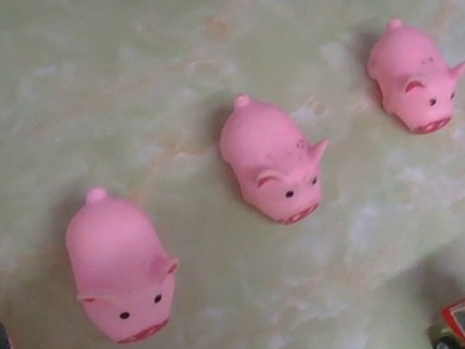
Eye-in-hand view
Find the left/right offset of the pink pig at <417, 82> relative to the tips of the gripper. Reply in plain English.
64 mm to the right, approximately.
What is the depth gap between the gripper fingertips and the pink pig at <417, 82>, along the approach direction only? Reply in plain English.
144 mm.
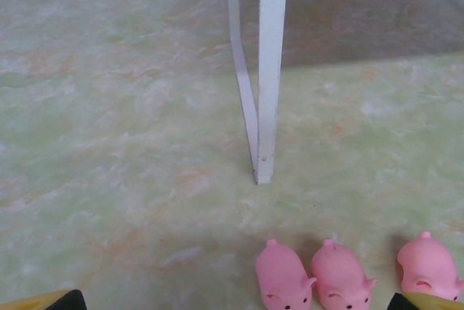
Find the left/right offset of the pink pig at <284, 281> relative to the tips of the gripper. Reply in plain English.
28 mm to the right, approximately.
What is the depth gap between the gripper fingertips and the pink pig at <284, 281>, along the approach direction only? Reply in plain English.
69 mm.
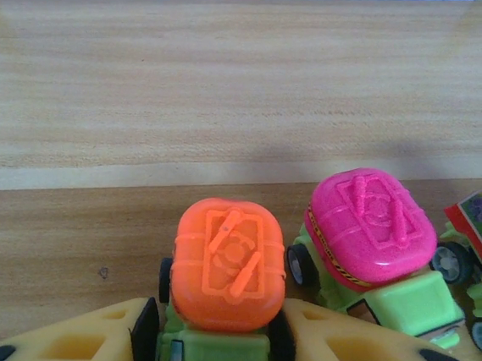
Find the left/right offset of the orange-topped toy at <229, 275> relative to the tips of the gripper. Reply in plain English.
3 mm to the right, approximately.
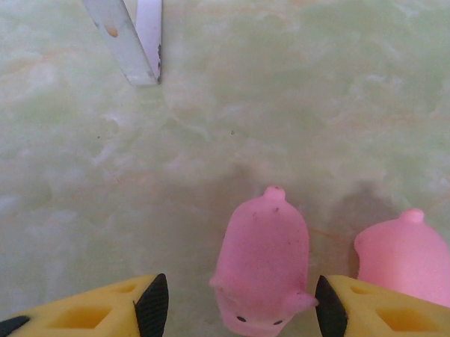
Find the left/right offset of the pink pig toy at <258, 282> relative to the tips of the gripper. Reply in plain English.
5 mm to the right, approximately.
